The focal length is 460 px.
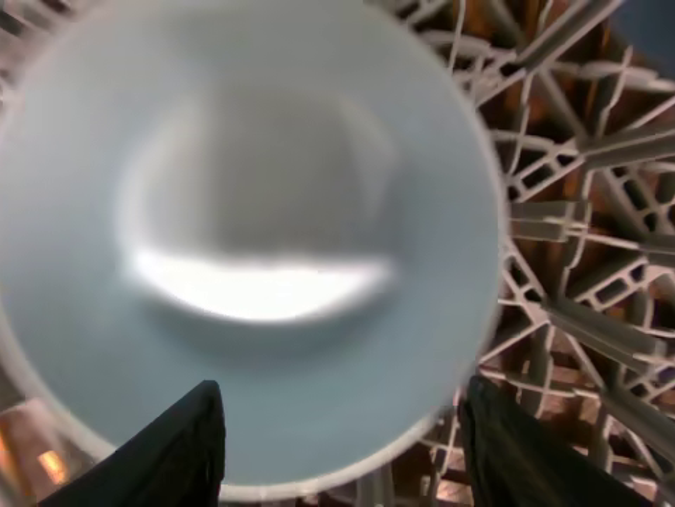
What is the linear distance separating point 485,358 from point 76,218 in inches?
7.38

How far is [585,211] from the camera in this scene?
0.208m

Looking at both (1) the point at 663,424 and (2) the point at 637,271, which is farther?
(2) the point at 637,271

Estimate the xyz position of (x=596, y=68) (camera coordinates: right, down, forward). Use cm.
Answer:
(11.7, -8.4, 20.4)

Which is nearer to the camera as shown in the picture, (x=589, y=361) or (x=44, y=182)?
(x=44, y=182)

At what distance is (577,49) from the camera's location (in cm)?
20.8

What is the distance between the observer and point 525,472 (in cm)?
6.7

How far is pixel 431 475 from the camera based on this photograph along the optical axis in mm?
244

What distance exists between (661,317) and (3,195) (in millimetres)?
272

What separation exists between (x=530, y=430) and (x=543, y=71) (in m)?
0.187

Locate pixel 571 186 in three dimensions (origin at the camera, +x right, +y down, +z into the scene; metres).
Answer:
(0.113, -0.032, 0.220)

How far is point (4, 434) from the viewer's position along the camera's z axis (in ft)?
0.840

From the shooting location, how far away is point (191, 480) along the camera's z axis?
7.9 centimetres

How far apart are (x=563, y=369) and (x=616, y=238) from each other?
69 mm

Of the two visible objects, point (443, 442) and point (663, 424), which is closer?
point (663, 424)

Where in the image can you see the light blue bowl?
(242, 211)

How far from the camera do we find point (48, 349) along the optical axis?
116 mm

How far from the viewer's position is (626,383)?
0.723 ft
